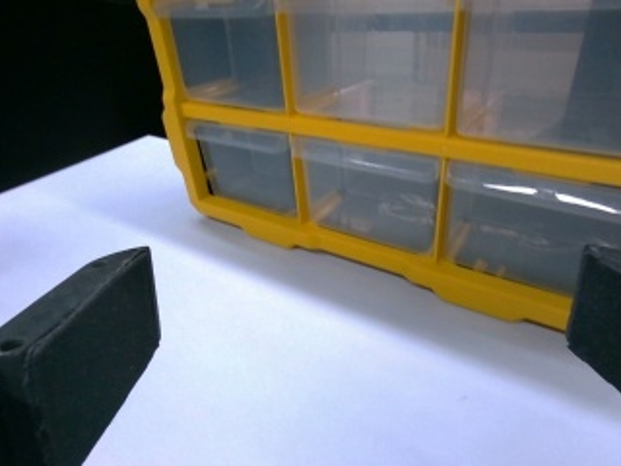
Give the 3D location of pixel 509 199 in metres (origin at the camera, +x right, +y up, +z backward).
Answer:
(0.116, 0.020, -0.241)

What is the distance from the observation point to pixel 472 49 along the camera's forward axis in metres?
0.22

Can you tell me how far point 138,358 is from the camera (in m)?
0.09

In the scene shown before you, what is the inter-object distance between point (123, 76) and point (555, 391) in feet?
5.22

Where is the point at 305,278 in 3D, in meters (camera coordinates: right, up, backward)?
(-0.004, -0.037, -0.342)

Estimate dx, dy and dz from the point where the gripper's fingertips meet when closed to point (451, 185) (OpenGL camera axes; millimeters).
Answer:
(75, 36, -146)

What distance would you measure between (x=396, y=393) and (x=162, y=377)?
0.15 meters

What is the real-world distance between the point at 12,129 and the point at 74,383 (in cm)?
147.2

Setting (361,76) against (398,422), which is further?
(361,76)

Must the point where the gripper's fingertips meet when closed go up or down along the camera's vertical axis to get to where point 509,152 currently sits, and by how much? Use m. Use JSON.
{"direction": "up", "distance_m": 0.052}

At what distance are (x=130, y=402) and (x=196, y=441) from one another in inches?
2.13

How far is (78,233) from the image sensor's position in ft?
1.45

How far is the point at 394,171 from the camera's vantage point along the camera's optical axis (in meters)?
0.28

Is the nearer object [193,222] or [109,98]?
[193,222]

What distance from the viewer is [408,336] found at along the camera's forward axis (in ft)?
0.92

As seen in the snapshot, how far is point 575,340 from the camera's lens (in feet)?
0.29

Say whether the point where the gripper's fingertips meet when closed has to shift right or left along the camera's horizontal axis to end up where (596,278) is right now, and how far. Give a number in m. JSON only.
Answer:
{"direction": "right", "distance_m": 0.045}

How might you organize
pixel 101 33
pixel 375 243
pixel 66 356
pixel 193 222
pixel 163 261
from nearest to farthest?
pixel 66 356 < pixel 375 243 < pixel 163 261 < pixel 193 222 < pixel 101 33

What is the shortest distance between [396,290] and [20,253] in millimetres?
364

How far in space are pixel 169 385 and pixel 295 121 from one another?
0.20m

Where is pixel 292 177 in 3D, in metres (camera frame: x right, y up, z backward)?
(-0.015, 0.046, -0.351)

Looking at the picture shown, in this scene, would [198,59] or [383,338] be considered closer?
[383,338]

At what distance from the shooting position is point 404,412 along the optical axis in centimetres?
23.3

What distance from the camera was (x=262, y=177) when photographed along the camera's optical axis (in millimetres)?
375

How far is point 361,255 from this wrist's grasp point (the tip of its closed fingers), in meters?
0.23

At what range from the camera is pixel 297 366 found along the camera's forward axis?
0.27 metres

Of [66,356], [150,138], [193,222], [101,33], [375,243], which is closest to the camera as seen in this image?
[66,356]
